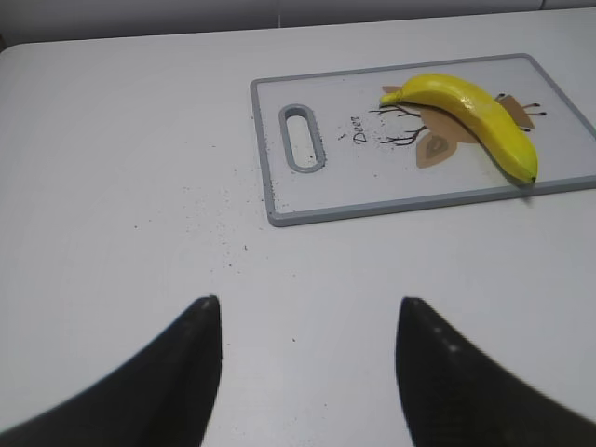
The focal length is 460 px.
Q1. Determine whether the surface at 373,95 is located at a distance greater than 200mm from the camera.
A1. yes

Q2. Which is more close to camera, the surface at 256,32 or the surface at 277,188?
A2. Pretty sure it's the surface at 277,188.

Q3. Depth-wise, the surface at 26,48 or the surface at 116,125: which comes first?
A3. Should be the surface at 116,125.

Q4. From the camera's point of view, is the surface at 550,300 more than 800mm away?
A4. no

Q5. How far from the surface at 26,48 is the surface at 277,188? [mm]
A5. Best guess: 432mm.

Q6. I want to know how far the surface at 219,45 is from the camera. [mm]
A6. Close to 624mm.

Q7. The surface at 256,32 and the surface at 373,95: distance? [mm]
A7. My estimate is 214mm.

